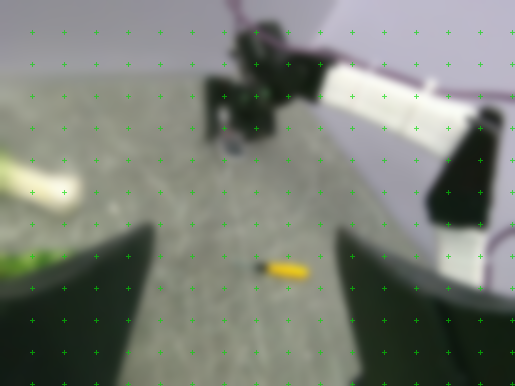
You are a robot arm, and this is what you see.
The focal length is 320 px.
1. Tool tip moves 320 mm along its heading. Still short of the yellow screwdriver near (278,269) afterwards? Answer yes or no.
no
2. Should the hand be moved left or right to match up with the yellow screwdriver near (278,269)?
right
